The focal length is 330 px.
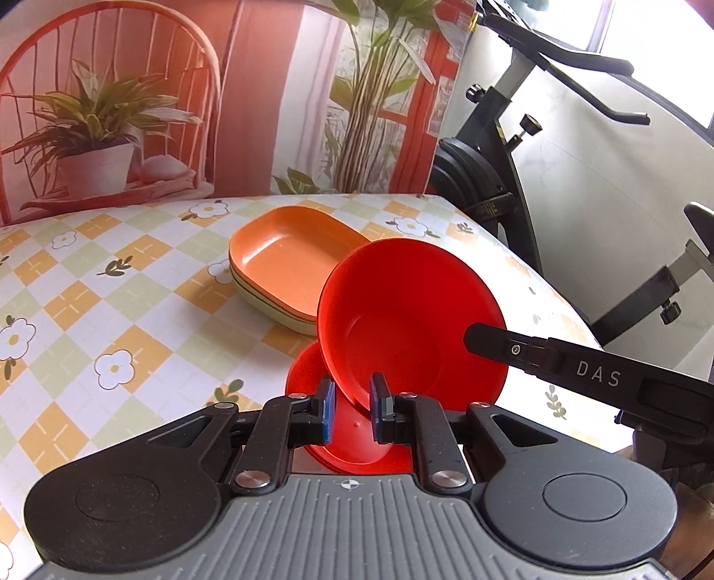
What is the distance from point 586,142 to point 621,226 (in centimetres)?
27.4

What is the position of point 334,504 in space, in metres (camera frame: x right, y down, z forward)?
(-0.003, 0.037, 0.053)

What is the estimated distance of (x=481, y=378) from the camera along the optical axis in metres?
0.190

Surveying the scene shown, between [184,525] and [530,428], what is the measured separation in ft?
0.281

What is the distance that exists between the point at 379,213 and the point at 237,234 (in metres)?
0.284

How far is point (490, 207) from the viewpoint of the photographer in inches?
29.72

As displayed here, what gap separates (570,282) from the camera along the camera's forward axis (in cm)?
91.0

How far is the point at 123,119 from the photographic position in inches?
14.98

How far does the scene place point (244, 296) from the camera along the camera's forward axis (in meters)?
0.310

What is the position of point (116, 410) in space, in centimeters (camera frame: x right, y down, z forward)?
(-18.9, 8.8, 21.2)

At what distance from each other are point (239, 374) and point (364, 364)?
0.126 metres

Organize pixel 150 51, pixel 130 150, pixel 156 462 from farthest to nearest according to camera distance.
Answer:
1. pixel 130 150
2. pixel 150 51
3. pixel 156 462

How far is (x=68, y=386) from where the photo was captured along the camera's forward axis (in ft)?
0.680

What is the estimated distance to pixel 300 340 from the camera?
0.314 m

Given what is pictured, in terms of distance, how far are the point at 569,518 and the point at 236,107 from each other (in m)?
0.624

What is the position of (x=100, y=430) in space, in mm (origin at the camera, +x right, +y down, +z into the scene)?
(-198, 102, 195)

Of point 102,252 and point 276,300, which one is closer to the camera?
point 276,300

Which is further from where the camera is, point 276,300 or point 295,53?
point 295,53

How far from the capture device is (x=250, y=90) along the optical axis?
0.468 meters

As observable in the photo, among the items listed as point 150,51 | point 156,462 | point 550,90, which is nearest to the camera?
point 156,462

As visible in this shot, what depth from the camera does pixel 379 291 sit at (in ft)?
0.689

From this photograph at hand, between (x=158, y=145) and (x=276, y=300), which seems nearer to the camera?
(x=276, y=300)

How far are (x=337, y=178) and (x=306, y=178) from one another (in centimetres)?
7.4
